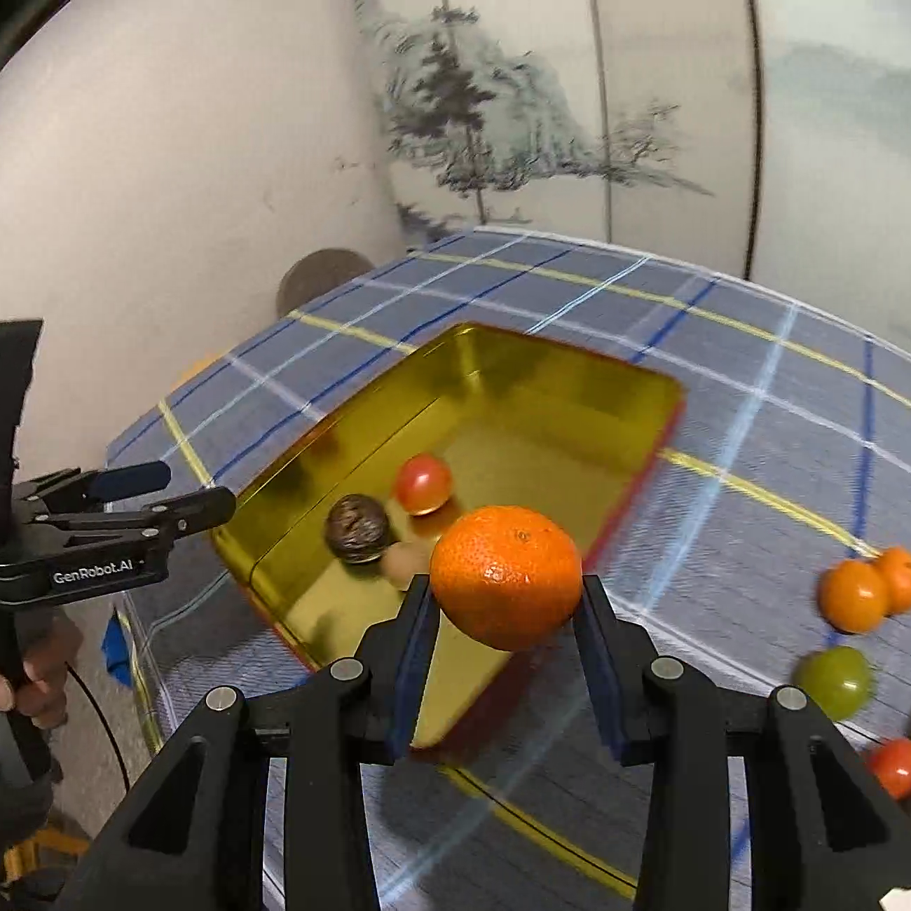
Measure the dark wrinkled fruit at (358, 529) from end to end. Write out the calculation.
True size ≈ 3.7 cm
Endpoints: (358, 494), (358, 563)
Size in the image = 563 - 494 = 69 px
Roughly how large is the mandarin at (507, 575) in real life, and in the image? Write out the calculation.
True size ≈ 3.8 cm
Endpoints: (454, 522), (558, 626)
Size in the image = √((558 - 454)² + (626 - 522)²) = 147 px
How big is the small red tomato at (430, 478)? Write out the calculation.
True size ≈ 3.3 cm
Endpoints: (398, 500), (448, 467)
Size in the image = √((448 - 398)² + (500 - 467)²) = 60 px
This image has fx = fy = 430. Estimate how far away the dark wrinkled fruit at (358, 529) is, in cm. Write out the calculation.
Distance = focal length × true size / size in the image = 430 × 3.7 / 69 = 23.1 cm
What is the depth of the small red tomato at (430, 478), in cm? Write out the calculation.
Distance = focal length × true size / size in the image = 430 × 3.3 / 60 = 23.6 cm
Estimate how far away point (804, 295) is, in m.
0.63
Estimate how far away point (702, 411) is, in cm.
28.6
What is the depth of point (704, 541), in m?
0.21
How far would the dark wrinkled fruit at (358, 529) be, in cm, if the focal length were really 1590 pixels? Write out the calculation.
Distance = focal length × true size / size in the image = 1590 × 3.7 / 69 = 85.3 cm
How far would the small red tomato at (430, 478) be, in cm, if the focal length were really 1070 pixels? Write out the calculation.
Distance = focal length × true size / size in the image = 1070 × 3.3 / 60 = 58.9 cm
